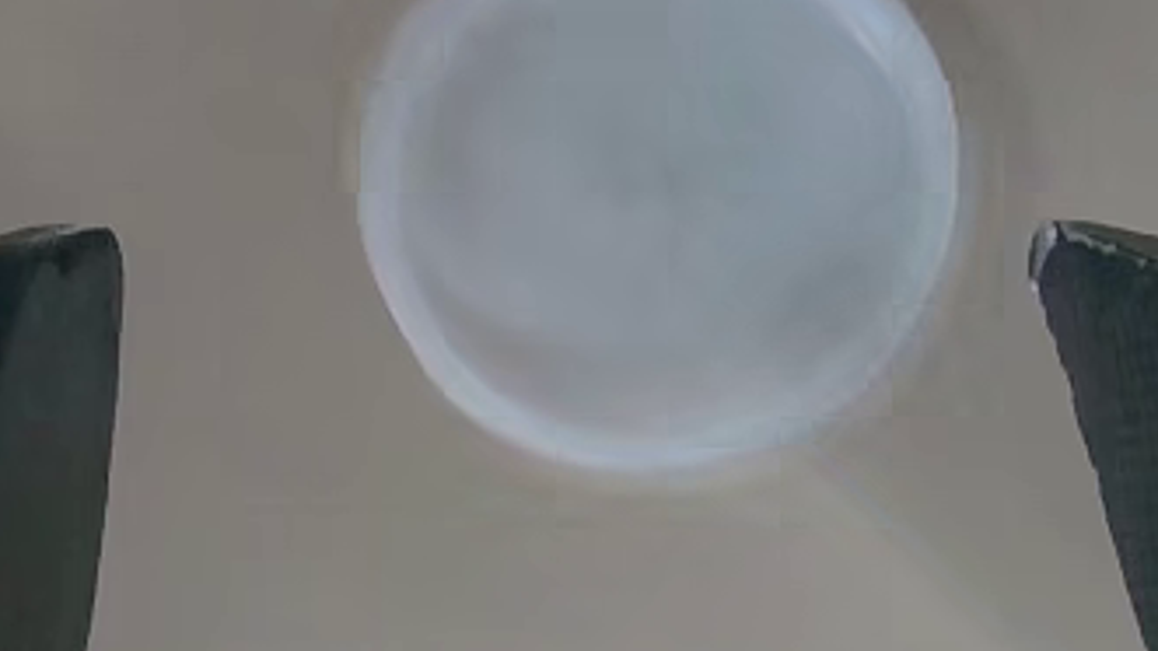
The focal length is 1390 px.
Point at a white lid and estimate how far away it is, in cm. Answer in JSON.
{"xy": [659, 145], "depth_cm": 16.6}
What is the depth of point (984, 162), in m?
0.159
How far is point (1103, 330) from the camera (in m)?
0.093
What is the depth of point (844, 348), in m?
0.153
